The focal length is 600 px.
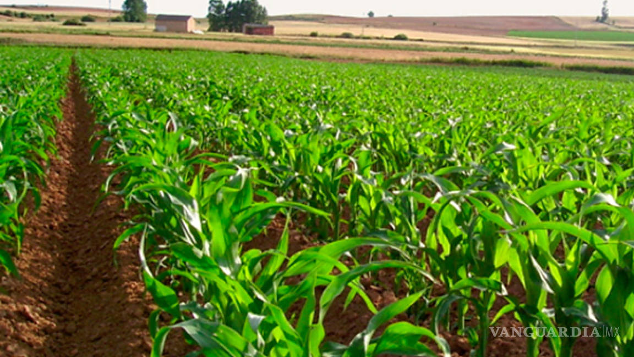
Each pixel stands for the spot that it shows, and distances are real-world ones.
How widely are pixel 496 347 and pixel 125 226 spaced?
133 inches

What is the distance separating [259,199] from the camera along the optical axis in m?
5.54

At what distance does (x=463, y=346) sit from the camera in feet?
9.67

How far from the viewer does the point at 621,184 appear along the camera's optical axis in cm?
443

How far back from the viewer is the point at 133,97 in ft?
35.1

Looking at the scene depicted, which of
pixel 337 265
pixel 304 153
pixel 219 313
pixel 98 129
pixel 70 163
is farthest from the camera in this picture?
pixel 98 129

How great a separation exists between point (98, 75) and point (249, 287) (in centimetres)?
1303

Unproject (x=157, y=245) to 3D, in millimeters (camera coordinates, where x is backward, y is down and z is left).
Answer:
(-3881, 435, 1040)

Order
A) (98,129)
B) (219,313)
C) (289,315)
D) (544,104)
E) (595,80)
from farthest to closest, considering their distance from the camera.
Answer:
(595,80), (544,104), (98,129), (289,315), (219,313)

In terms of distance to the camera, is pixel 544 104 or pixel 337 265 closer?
pixel 337 265

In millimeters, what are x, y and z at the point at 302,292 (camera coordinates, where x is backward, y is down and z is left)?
(-2148, 411, 52)

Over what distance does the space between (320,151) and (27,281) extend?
227cm

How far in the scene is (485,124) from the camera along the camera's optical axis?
22.7 ft

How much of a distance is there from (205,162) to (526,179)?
218cm

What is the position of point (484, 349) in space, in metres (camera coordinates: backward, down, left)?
(-2.63, 0.75, -0.74)

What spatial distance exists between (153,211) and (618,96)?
1510 cm

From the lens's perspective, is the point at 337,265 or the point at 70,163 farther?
the point at 70,163

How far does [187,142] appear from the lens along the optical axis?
470 centimetres

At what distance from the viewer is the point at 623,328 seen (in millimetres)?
2035

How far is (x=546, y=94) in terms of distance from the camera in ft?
49.5

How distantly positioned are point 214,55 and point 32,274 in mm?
32366

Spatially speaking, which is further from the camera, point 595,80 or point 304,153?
point 595,80

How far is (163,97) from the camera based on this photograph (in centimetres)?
1031
